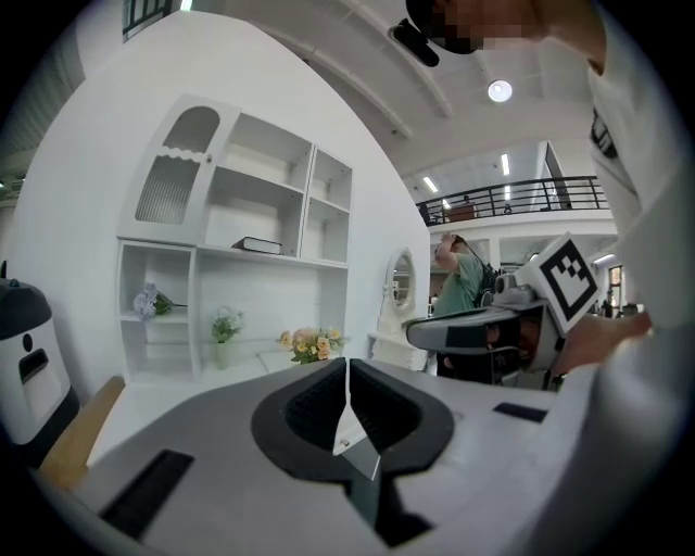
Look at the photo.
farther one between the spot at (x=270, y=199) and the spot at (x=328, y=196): The spot at (x=328, y=196)
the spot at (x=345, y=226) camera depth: 92.1 cm
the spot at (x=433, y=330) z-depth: 14.5 cm
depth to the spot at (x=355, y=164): 127.0 cm
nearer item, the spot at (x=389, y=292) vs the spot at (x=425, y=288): The spot at (x=389, y=292)
